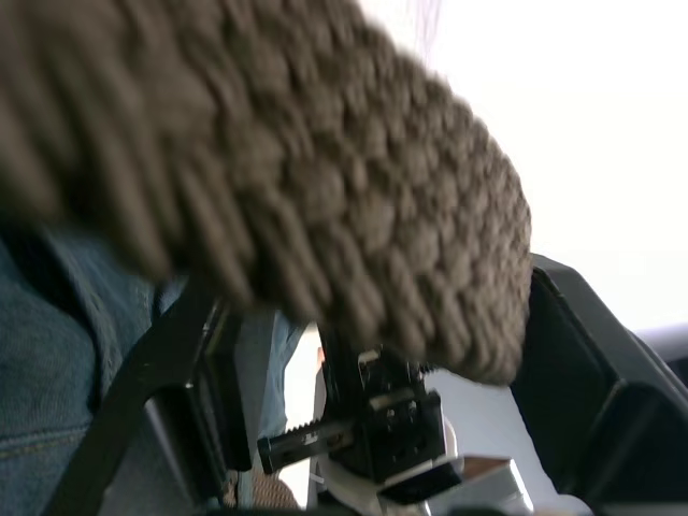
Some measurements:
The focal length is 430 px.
The scene depth at point (563,356) is 0.07 m.
From where the picture was taken, point (529,307) is about 0.07 m away.
The distance between the lens and point (26,431) is 0.11 m.
Relative to the camera, point (684,421) sits at a depth of 0.05 m.
The distance from the camera to point (27,371) comes out to 0.11 m.
The photo places point (534,299) at a depth of 0.07 m.
The photo places point (534,372) at a depth of 0.07 m.
